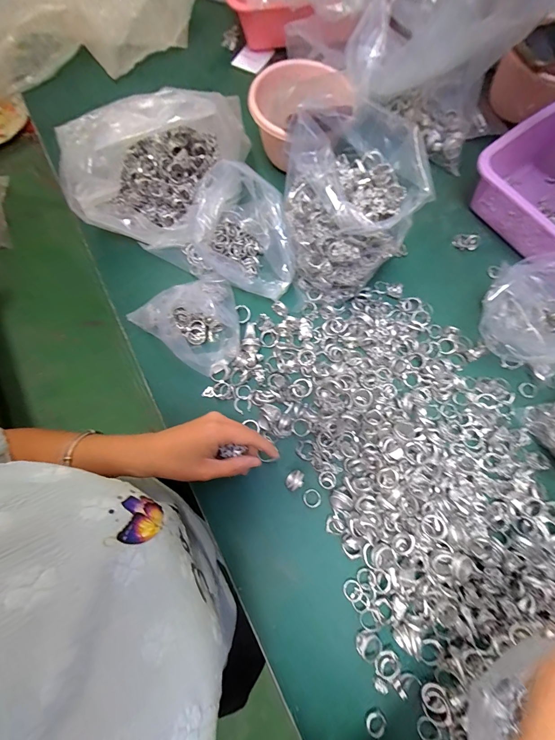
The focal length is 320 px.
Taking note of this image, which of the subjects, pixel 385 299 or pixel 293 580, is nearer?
pixel 293 580

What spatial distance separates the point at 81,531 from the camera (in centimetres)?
20.7

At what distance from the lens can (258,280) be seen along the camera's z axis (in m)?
0.43

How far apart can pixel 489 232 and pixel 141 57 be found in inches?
24.66

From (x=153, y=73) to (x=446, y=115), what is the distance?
1.534 ft

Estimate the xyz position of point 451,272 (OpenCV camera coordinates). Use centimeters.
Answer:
(26.4, -14.8, 47.8)

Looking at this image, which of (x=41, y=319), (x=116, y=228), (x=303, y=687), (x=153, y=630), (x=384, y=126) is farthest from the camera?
(x=41, y=319)

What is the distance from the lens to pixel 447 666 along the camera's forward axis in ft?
1.06

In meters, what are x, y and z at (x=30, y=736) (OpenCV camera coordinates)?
(-0.108, 0.161, 0.138)

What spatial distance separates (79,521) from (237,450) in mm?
147

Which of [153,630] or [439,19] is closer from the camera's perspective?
[153,630]

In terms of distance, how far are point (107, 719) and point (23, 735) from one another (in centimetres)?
4.0

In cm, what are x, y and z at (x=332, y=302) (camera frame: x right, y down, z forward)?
(7.6, -9.4, 43.7)

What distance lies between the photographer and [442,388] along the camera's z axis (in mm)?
402

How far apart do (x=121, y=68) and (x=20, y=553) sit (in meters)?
0.69

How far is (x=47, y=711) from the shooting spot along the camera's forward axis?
14.7 centimetres

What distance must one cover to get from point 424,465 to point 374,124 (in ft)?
1.77

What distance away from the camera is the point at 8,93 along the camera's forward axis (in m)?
0.48

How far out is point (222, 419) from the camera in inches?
12.43

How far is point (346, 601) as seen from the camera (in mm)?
347

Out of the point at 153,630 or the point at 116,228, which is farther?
the point at 116,228

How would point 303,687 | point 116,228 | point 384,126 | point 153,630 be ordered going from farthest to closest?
point 384,126
point 116,228
point 303,687
point 153,630

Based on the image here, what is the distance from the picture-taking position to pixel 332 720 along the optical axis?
1.044 feet
